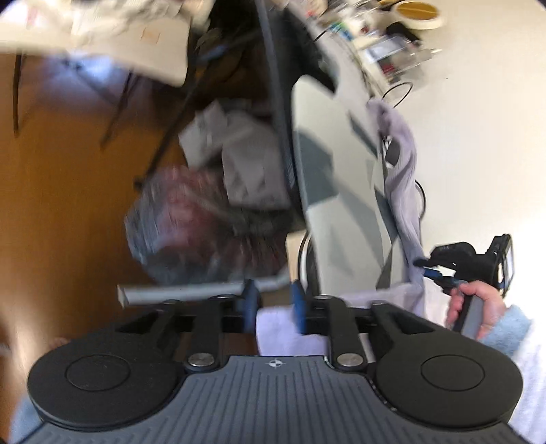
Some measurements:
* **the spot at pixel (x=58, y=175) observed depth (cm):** 59
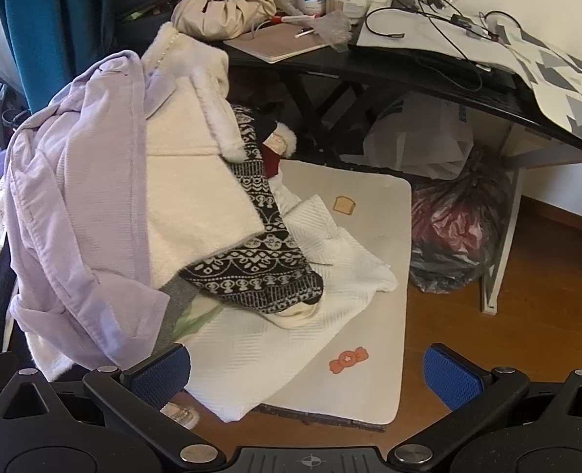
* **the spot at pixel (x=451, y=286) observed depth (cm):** 109
